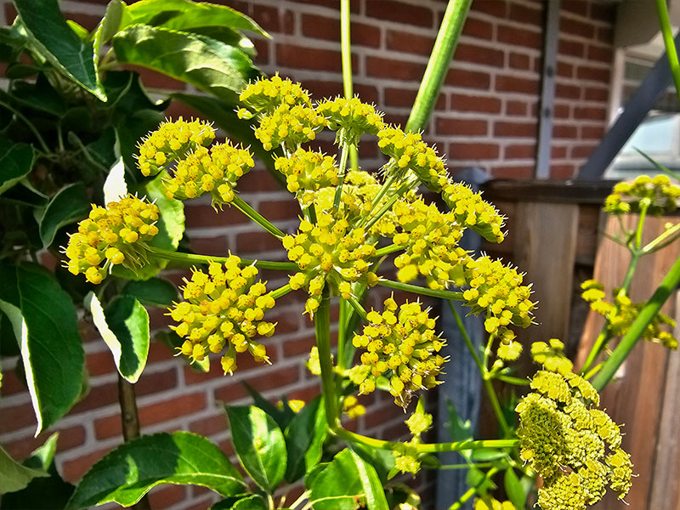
Operator: How wide is the yellow-green flower head located at (223, 314) from the gripper's point of view?
Options: 57 millimeters | 36 millimeters | 23 millimeters
Robot: 36 millimeters
Operator: depth of the green leaf located at (187, 59)
Options: 1496 millimeters | 171 millimeters | 353 millimeters | 727 millimeters
Robot: 353 millimeters
Operator: Say the depth of the green stem located at (212, 258).
Options: 360 millimeters | 256 millimeters | 182 millimeters
Robot: 256 millimeters
